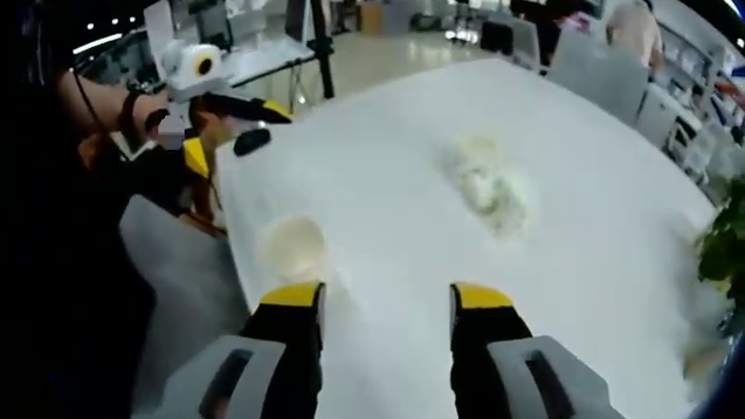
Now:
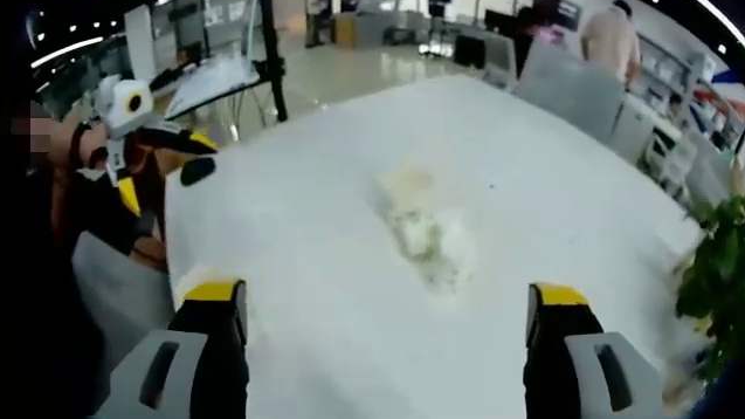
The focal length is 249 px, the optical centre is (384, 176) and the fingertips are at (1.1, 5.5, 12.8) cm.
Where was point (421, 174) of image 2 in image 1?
[484, 137]
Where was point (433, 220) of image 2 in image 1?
[497, 175]
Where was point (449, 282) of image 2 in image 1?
[517, 227]
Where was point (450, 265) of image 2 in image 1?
[519, 210]
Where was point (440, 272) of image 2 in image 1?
[507, 219]
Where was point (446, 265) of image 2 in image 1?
[515, 210]
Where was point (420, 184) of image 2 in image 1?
[484, 145]
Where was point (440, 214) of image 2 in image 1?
[503, 172]
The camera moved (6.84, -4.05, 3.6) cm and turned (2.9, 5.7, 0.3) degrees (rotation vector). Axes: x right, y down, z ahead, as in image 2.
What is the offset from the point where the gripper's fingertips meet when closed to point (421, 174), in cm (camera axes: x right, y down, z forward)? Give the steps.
Match in image 1: (484, 137)
Lens distortion: too large to triangulate
Estimated depth ~ 35.7 cm
Right of the camera = (x - centre x) * depth / focal length = (421 - 384) * 35.7 / 249 = 5.3 cm
Down from the camera = (y - centre y) * depth / focal length = (174 - 176) * 35.7 / 249 = -0.3 cm
Offset = (right, down, depth) - fingertips = (5.3, -0.3, 35.7) - (1.1, 5.5, 12.8) = (4.2, -5.8, 22.9) cm
Would closing now pinch that exact spot? no
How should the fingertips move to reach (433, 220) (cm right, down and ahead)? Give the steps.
Match in image 1: (497, 175)
Lens distortion: too large to triangulate
Estimated depth ~ 32.1 cm
Right of the camera ~ 6.4 cm
Down from the camera ~ 5.8 cm
Offset = (right, down, depth) - fingertips = (6.4, 5.8, 32.1) - (1.1, 5.5, 12.8) = (5.3, 0.3, 19.3) cm
Would closing now pinch that exact spot? no
